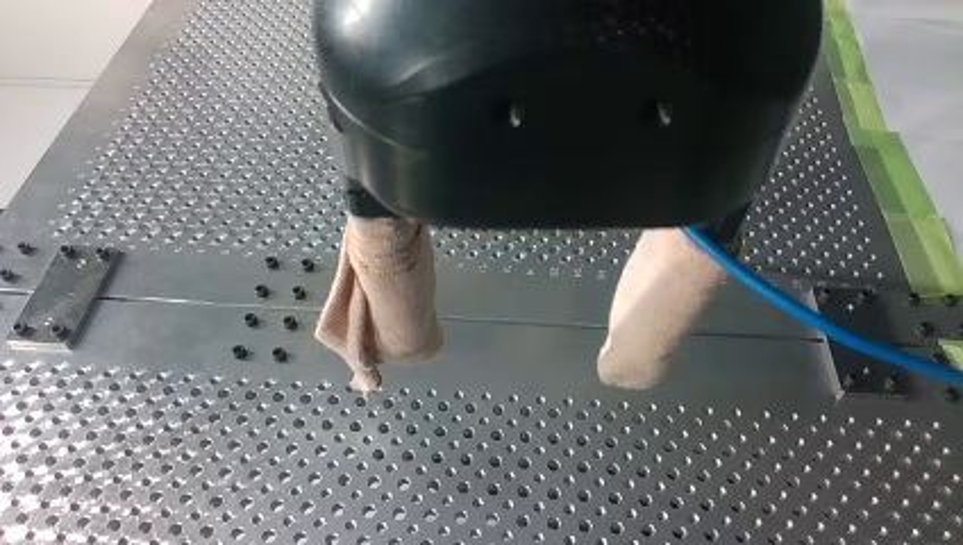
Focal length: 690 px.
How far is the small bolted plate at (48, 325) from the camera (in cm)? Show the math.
Actual span ≈ 9.5 cm
Edges: (36, 348), (94, 250)
Apparent span = √((94 − 36)² + (348 − 250)²) = 114 px
Depth = focal length × actual span / apparent span = 690 × 9.5 / 114 = 57.5 cm
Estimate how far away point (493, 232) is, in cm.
60.7
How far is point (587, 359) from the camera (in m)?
0.524
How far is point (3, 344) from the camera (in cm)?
52.8
